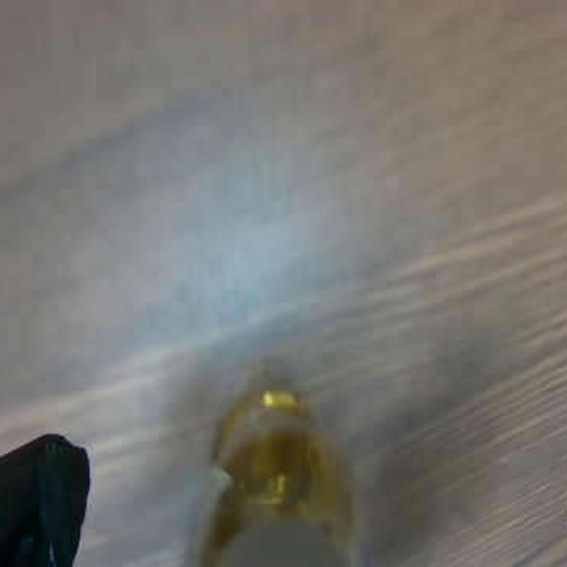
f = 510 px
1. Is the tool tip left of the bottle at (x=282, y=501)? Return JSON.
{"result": false}
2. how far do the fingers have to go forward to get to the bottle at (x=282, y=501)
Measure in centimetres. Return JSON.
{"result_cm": 10.4}
